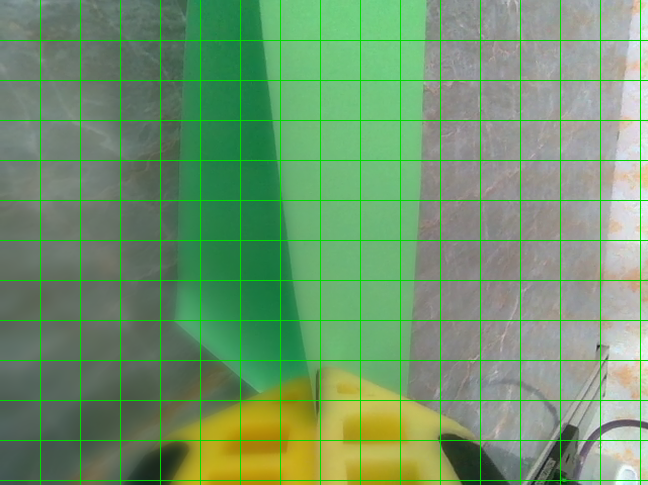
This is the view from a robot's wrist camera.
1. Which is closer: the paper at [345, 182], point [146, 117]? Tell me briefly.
The nearer to the camera, of the paper at [345, 182] and point [146, 117], is point [146, 117].
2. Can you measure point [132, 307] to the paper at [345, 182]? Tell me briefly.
Point [132, 307] and the paper at [345, 182] sit about 6.5 cm from each other.
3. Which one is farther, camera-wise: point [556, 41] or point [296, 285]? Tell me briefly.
Between point [556, 41] and point [296, 285], the more distant from the lens is point [556, 41].
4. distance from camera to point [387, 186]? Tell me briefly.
The distance between the lens and point [387, 186] is 13.5 cm.
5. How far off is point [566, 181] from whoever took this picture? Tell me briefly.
Along the camera's viewing axis, point [566, 181] is 31.8 cm out.
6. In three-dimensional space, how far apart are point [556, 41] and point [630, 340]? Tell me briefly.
The direct distance between point [556, 41] and point [630, 340] works out to 48.9 cm.
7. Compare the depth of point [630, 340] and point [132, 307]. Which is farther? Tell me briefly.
Between point [630, 340] and point [132, 307], the more distant from the lens is point [630, 340].
